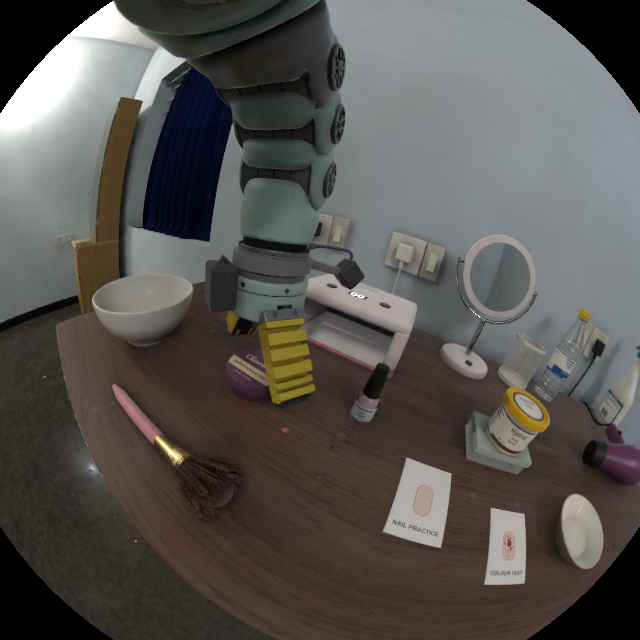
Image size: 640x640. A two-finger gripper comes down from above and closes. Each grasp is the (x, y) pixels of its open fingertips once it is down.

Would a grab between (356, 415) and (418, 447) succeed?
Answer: No

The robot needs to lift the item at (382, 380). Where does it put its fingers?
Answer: [[353, 385], [389, 400]]

